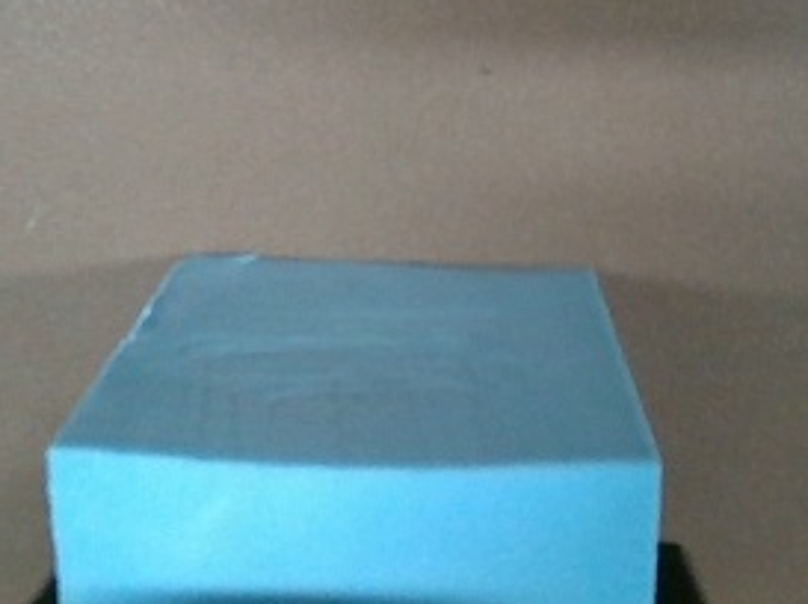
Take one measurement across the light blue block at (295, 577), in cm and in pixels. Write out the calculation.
Real span: about 6.1 cm
Endpoints: (60, 577), (652, 577)
Span in the image = 652 - 60 = 592 px
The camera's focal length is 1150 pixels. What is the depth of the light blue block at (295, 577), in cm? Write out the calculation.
Depth = focal length * real span / span in the image = 1150 * 6.1 / 592 = 11.8 cm
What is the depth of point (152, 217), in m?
0.163
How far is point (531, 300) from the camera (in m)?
0.157
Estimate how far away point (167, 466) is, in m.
0.114
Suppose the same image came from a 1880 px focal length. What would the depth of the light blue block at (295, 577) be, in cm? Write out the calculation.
Depth = focal length * real span / span in the image = 1880 * 6.1 / 592 = 19.4 cm
